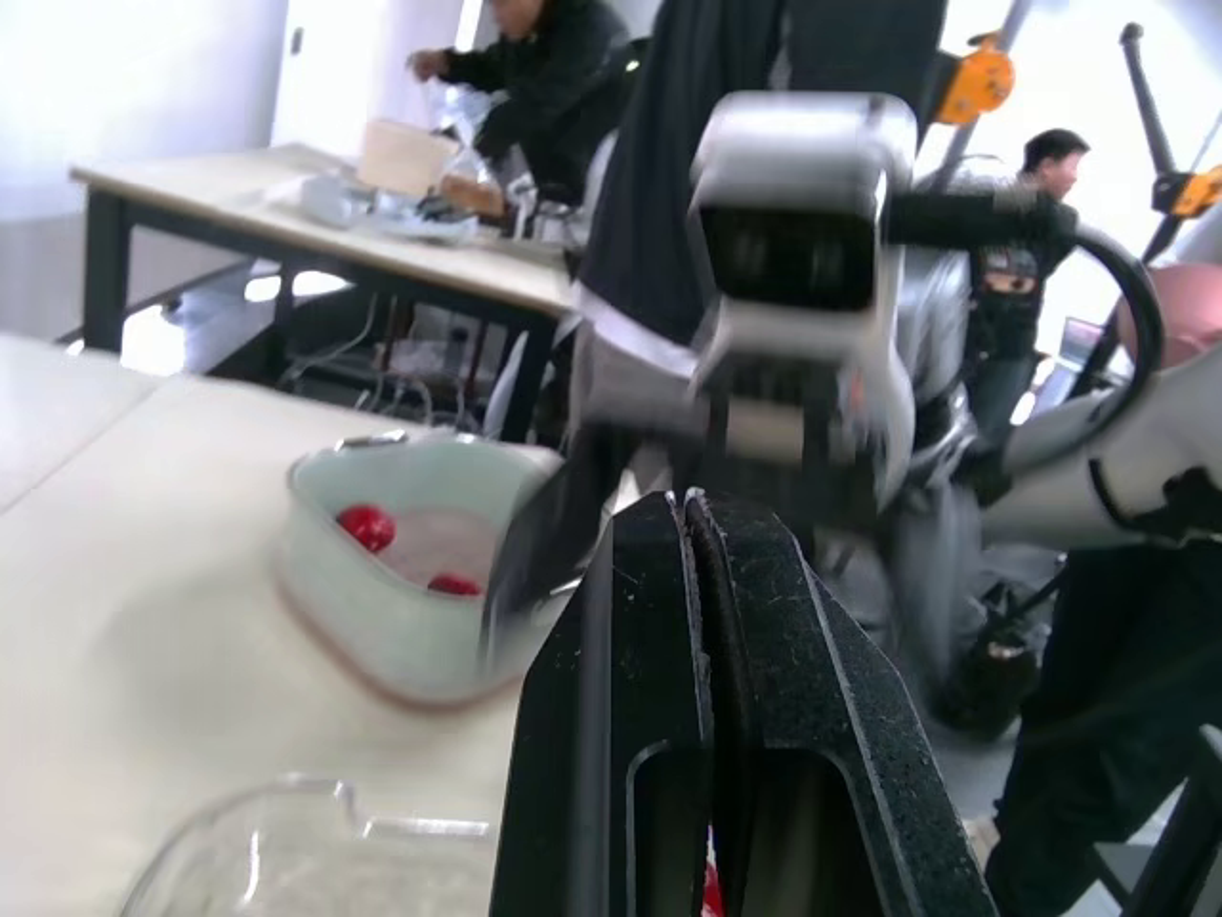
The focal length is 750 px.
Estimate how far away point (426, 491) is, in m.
0.476
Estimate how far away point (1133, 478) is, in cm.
28.9
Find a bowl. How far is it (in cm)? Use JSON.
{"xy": [409, 639], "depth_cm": 34.3}
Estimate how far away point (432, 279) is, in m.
1.145
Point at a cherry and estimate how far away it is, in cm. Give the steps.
Position in the image: (367, 524)
Edge pixels: (352, 508), (389, 544)
Apparent size = √((389 - 352)² + (544 - 508)²) = 52 px
Actual size ≈ 2.9 cm
Depth = focal length × actual size / apparent size = 750 × 2.9 / 52 = 41.8 cm
